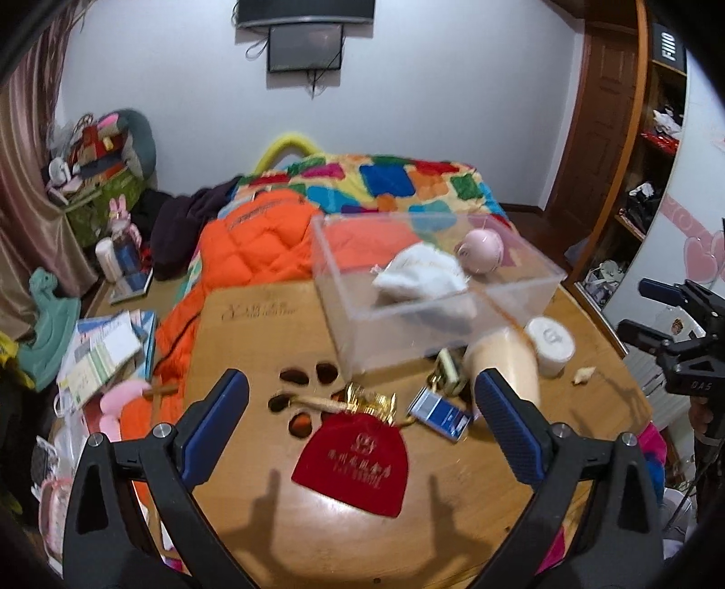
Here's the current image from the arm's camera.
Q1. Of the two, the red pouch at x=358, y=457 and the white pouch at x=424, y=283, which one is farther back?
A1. the white pouch

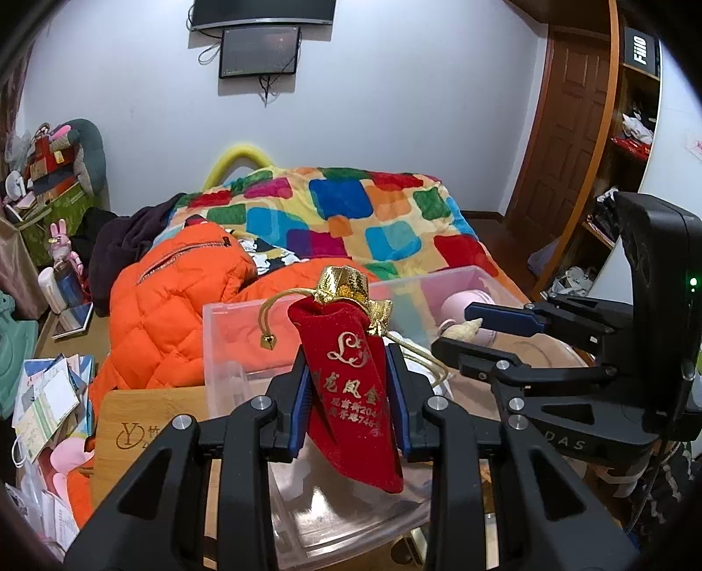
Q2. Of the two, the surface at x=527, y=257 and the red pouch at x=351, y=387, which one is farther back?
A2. the surface at x=527, y=257

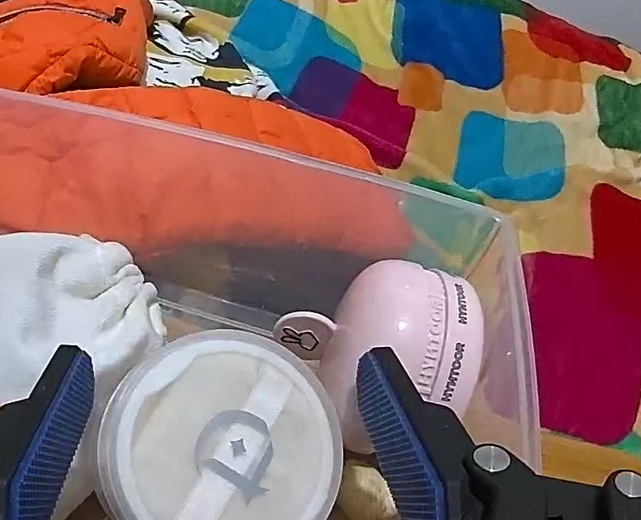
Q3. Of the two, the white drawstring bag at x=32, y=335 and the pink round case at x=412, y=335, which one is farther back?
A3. the pink round case

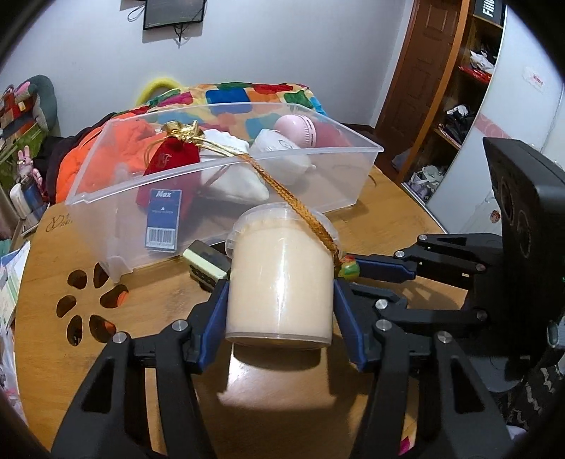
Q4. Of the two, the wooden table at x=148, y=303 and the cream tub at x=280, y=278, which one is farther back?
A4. the wooden table

